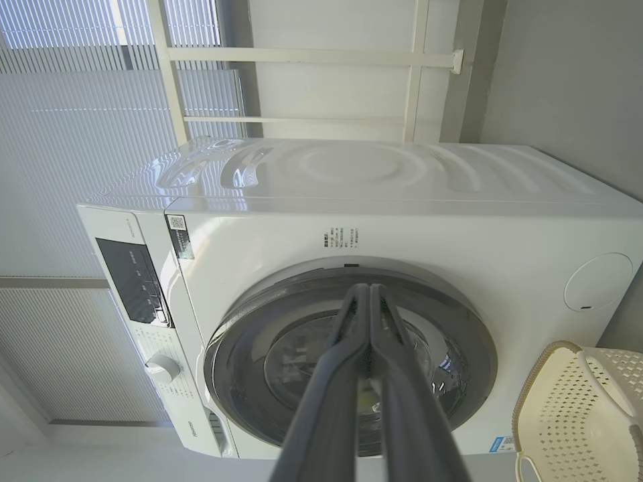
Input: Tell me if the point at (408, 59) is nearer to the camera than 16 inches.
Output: No.
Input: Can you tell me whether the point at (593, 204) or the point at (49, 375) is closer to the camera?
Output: The point at (593, 204).
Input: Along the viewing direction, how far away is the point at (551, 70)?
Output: Around 26.9 inches.
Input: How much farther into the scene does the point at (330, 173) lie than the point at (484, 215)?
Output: Around 4.6 inches.
